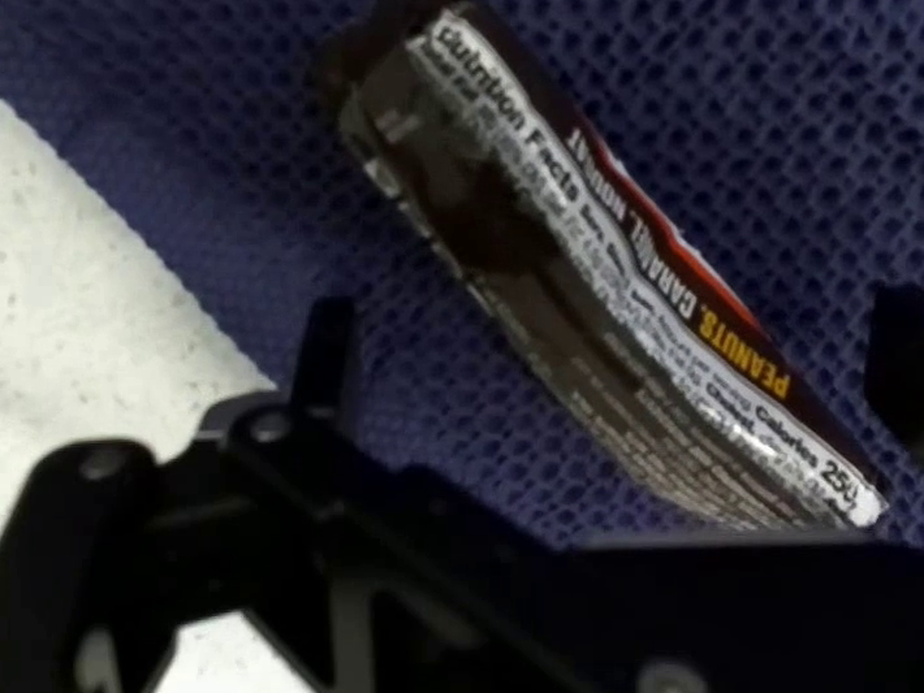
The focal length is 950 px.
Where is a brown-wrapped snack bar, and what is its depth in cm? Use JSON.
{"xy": [638, 336], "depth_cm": 14.8}
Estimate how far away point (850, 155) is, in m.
0.159
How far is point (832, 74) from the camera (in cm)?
15.3
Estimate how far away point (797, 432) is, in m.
0.157
